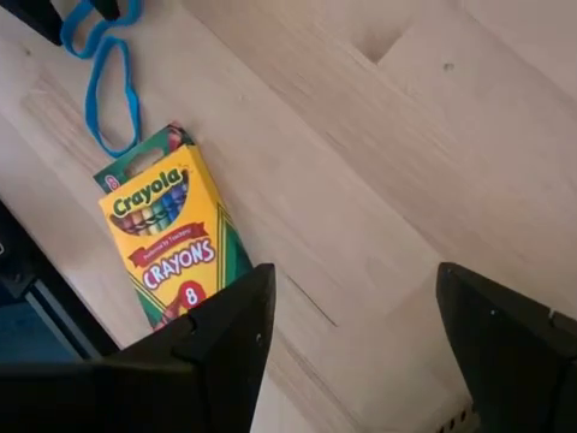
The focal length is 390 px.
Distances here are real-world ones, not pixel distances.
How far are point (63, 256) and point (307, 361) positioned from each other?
0.180m

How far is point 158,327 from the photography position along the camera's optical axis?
0.239m

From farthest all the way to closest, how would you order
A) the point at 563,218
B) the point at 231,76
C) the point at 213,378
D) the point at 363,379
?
1. the point at 231,76
2. the point at 363,379
3. the point at 563,218
4. the point at 213,378

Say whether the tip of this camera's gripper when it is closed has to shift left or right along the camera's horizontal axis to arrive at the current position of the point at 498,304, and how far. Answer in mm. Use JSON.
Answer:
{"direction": "right", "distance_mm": 21}

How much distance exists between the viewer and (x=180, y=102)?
0.240 m

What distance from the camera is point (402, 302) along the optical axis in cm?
19.9

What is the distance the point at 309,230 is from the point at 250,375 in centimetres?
13.6

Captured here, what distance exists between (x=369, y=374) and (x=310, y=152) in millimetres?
124

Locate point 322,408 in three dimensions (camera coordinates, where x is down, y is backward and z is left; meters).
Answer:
(0.107, -0.216, -0.019)

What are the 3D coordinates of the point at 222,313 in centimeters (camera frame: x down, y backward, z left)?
(1.8, -7.5, 1.2)

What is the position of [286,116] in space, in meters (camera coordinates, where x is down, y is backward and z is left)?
(-0.055, -0.217, 0.001)

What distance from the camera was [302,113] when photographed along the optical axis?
0.214 m

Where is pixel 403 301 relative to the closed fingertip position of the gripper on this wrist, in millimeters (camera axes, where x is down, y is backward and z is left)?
(26, -91, -39)

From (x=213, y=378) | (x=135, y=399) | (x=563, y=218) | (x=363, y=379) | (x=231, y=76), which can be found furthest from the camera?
(x=231, y=76)

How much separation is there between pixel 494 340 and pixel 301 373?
162 millimetres

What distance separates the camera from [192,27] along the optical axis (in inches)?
9.25

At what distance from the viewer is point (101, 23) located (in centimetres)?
25.6

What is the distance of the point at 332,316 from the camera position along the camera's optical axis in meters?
0.212

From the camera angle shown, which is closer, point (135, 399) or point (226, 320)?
point (135, 399)

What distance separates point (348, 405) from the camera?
0.692ft

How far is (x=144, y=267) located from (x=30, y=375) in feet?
0.703

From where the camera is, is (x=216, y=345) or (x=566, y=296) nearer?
(x=216, y=345)

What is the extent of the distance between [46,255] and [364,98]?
238 millimetres

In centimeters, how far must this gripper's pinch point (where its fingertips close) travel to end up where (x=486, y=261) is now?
10.8

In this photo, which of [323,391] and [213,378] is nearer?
[213,378]

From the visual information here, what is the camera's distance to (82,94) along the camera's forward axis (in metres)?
0.265

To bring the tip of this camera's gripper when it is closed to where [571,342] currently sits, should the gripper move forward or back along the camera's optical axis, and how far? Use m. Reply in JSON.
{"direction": "back", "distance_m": 0.048}
